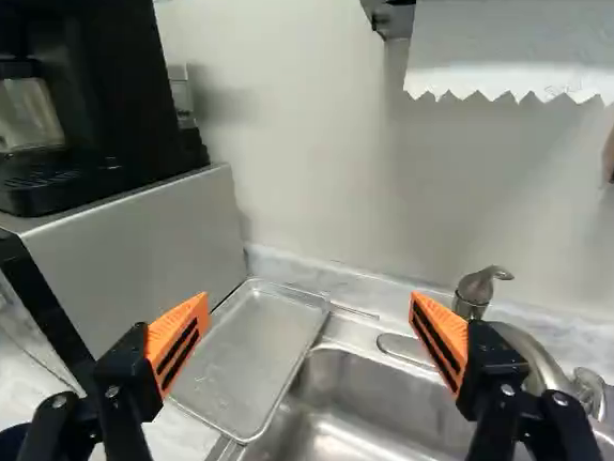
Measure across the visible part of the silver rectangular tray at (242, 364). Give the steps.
Physical size ≈ 32.2 cm
Edges: (209, 424), (285, 287)
Apparent size = sqrt((285 - 209)^2 + (424 - 287)^2) = 157 px
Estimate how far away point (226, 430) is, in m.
0.36
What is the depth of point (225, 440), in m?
0.37
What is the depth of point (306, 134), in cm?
50.2
